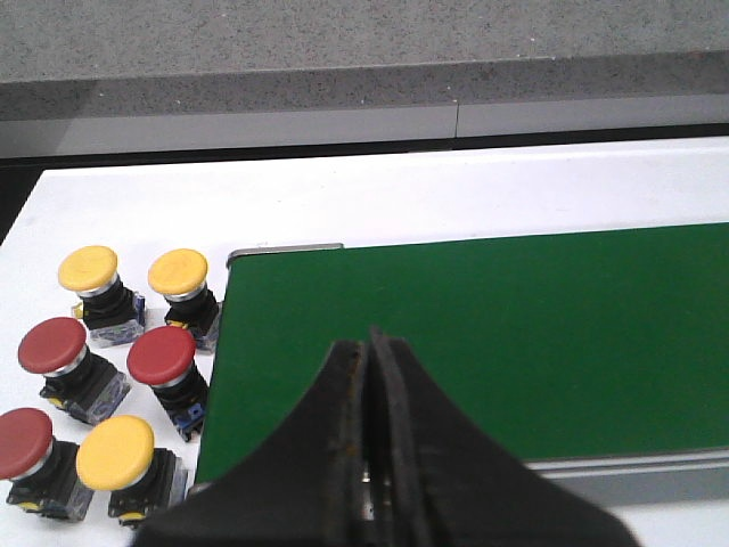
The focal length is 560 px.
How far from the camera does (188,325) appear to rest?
0.38 m

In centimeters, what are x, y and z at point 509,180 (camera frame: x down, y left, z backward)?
(-6.3, -13.3, -51.7)

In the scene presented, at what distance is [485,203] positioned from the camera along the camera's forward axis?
0.50 m

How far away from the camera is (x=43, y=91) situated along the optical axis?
0.50 meters

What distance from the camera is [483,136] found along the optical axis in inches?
21.66

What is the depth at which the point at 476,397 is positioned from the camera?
0.30m

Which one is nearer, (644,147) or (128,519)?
(128,519)

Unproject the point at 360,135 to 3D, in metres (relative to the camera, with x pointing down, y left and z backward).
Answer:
(-0.111, 0.005, -0.546)

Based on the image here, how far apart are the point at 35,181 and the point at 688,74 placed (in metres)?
0.62

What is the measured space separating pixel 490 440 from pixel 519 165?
481mm

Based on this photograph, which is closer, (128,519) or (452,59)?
(128,519)

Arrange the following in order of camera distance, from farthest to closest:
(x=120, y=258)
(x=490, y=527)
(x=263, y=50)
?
(x=263, y=50)
(x=120, y=258)
(x=490, y=527)

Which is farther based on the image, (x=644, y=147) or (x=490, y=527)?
(x=644, y=147)

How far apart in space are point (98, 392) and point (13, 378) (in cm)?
8.9

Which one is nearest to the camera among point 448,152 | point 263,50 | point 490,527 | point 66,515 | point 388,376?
point 490,527

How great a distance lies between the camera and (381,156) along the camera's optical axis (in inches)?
21.58

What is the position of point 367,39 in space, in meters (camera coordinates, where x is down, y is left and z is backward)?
(-0.191, -0.002, -0.511)

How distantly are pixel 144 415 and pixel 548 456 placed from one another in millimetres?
259

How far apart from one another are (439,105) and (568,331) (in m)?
0.26

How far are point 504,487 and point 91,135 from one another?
56.9 centimetres

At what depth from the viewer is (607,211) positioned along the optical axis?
0.48m

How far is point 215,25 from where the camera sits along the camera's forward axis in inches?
21.36

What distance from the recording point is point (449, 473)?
0.224ft
